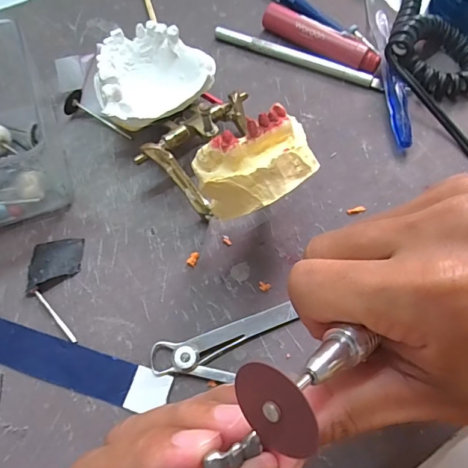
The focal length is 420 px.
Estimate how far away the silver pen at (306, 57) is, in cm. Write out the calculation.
Edge pixels: (214, 32), (381, 84)
Actual size parallel to the image plane ≈ 12.1 cm
Size in pixels = √((381 - 214)² + (84 - 32)²) = 175 px
Depth = focal length · actual size / size in pixels = 420 · 12.1 / 175 = 29.0 cm
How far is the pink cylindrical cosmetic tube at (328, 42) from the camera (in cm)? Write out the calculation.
Edge pixels: (263, 12), (379, 66)
Actual size parallel to the image plane ≈ 8.8 cm
Size in pixels = √((379 - 263)² + (66 - 12)²) = 128 px
Depth = focal length · actual size / size in pixels = 420 · 8.8 / 128 = 28.9 cm
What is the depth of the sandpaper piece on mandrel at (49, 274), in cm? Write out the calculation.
Edge pixels: (80, 238), (72, 343)
Actual size parallel to the image plane ≈ 5.6 cm
Size in pixels = √((80 - 72)² + (343 - 238)²) = 105 px
Depth = focal length · actual size / size in pixels = 420 · 5.6 / 105 = 22.4 cm
